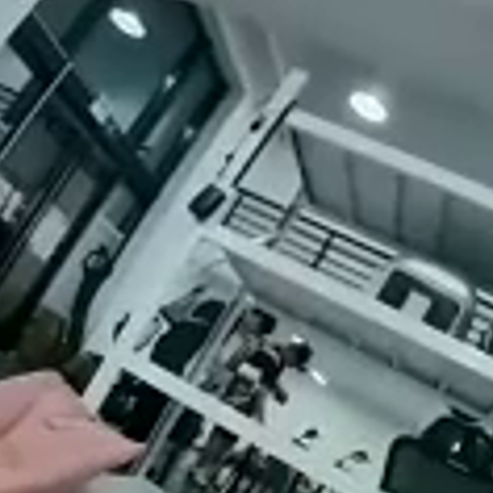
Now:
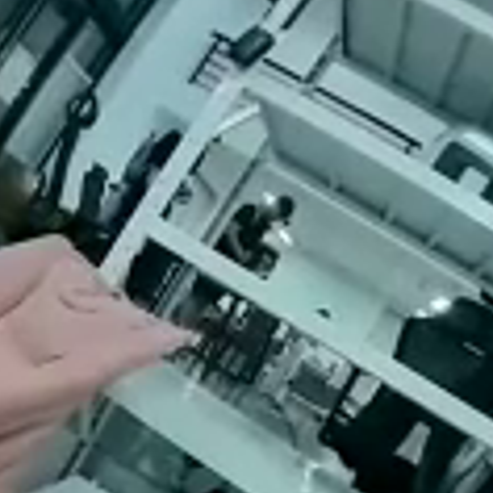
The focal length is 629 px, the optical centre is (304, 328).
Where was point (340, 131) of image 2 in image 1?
[290, 270]
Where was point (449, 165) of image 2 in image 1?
[393, 292]
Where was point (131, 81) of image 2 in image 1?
[157, 236]
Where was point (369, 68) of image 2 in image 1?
[333, 212]
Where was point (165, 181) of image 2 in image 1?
[140, 320]
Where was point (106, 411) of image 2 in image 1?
out of view
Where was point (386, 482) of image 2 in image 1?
out of view
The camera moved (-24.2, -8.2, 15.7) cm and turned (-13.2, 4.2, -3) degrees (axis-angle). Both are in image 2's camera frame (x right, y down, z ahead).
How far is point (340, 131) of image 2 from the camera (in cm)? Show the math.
Same point in image 1: (290, 270)
Lens distortion: too large to triangulate
Estimated depth ~ 145.0 cm
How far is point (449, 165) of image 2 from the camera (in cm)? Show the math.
Same point in image 1: (393, 292)
Lens distortion: too large to triangulate
Estimated depth ~ 164.1 cm
